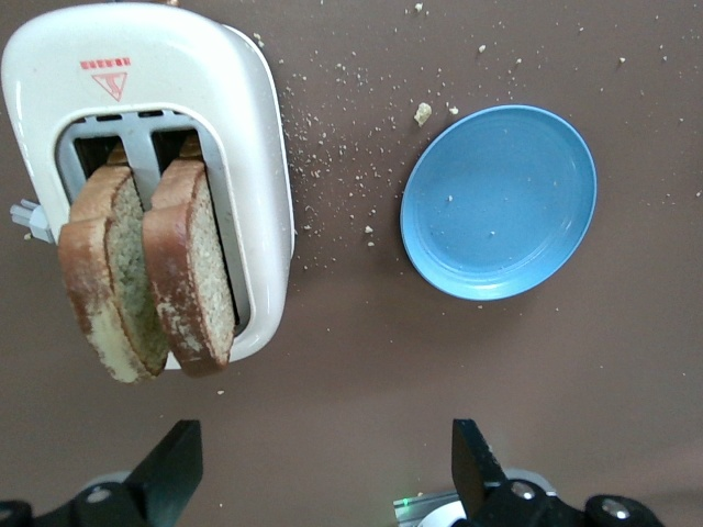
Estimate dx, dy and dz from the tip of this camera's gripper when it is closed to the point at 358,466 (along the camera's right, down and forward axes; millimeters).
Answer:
(14, 208, 415)

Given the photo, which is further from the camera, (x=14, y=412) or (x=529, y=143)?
(x=14, y=412)

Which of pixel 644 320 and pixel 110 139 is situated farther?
pixel 644 320

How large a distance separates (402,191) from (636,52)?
25.0 centimetres

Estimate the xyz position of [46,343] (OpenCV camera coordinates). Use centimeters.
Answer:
(-33.0, 8.0, 45.0)

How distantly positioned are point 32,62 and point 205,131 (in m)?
0.085

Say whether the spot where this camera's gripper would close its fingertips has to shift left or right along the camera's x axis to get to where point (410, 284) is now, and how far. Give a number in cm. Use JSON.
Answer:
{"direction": "right", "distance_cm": 7.0}

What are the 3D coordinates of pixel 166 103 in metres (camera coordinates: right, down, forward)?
(-0.099, -0.087, 0.222)

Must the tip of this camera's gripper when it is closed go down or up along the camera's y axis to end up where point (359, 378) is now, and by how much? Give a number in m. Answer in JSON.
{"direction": "down", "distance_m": 0.071}

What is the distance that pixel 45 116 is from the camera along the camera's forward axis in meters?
0.218

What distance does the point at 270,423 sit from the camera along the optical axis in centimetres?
53.0

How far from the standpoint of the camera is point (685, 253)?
0.491 metres

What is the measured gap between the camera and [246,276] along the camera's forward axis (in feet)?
0.873

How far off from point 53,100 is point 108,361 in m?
0.136

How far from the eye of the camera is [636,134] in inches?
16.73

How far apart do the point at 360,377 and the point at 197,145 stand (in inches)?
13.64

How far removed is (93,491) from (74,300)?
11.5cm

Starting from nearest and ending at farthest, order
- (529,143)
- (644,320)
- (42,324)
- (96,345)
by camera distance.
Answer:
(96,345) < (529,143) < (42,324) < (644,320)

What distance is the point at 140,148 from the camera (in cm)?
23.4

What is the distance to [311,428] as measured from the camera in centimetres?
54.1

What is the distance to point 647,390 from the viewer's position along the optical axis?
578mm

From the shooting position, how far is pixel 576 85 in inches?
15.69

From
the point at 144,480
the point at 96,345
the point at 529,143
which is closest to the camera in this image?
the point at 144,480

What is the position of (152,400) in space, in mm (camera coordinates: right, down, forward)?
(-239, 155, 496)

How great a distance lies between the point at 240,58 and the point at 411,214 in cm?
22.8

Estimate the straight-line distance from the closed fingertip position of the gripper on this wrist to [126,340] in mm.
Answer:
111

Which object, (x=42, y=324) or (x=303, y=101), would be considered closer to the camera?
(x=303, y=101)
